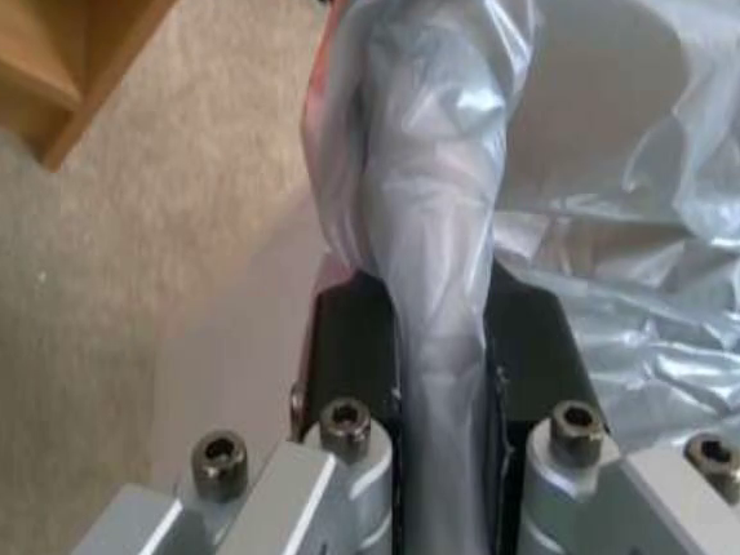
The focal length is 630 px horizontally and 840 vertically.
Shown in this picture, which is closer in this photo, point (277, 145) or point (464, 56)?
point (464, 56)

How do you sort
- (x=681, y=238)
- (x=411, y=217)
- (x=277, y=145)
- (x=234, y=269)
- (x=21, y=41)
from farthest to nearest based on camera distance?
(x=277, y=145)
(x=234, y=269)
(x=21, y=41)
(x=681, y=238)
(x=411, y=217)

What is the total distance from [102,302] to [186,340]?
0.073 meters

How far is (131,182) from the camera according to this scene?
0.529 m

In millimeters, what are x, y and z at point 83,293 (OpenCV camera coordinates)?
(-211, 9, 462)

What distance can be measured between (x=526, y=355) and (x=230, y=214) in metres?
0.536

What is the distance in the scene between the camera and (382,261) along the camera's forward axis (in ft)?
0.391

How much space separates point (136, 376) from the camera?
0.474 meters

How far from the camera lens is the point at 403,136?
117 millimetres

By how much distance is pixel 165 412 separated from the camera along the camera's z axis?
0.482m

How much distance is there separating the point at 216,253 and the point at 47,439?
0.210m

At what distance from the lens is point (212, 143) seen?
62.5 cm

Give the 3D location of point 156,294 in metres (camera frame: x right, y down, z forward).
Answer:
(-0.174, 0.011, 0.513)

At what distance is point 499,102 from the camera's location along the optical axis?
120 millimetres

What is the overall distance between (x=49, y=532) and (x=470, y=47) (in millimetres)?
383

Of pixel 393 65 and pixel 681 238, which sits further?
pixel 681 238

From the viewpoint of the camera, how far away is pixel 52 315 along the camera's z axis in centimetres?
43.9

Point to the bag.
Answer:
(579, 125)
